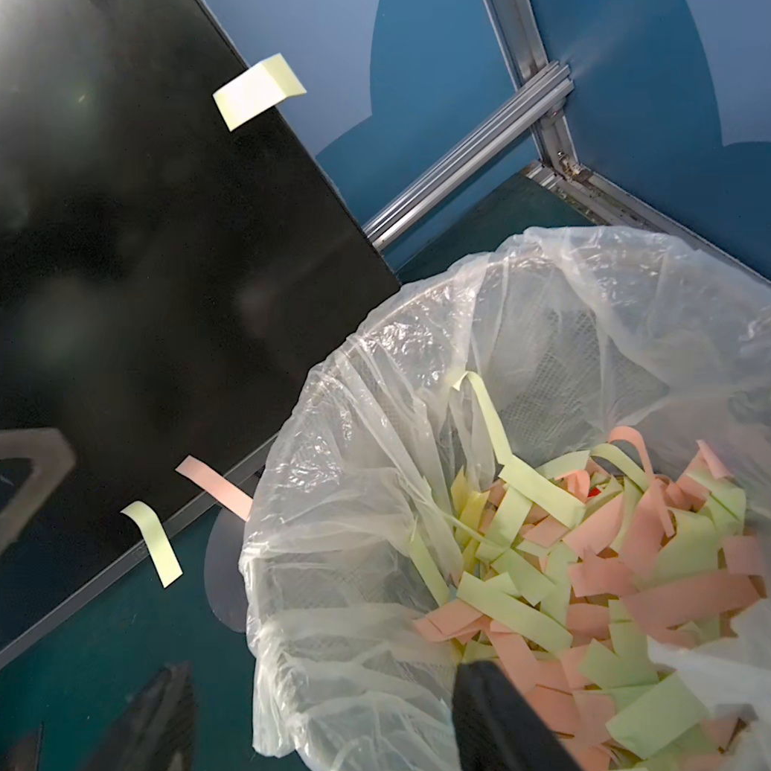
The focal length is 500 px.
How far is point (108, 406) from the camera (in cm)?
36.7
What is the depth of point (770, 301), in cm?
16.7
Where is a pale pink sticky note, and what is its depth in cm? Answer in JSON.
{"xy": [196, 471], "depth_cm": 41.1}
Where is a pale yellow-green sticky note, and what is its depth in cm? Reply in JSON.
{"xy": [266, 83], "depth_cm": 26.7}
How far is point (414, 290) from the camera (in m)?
0.277
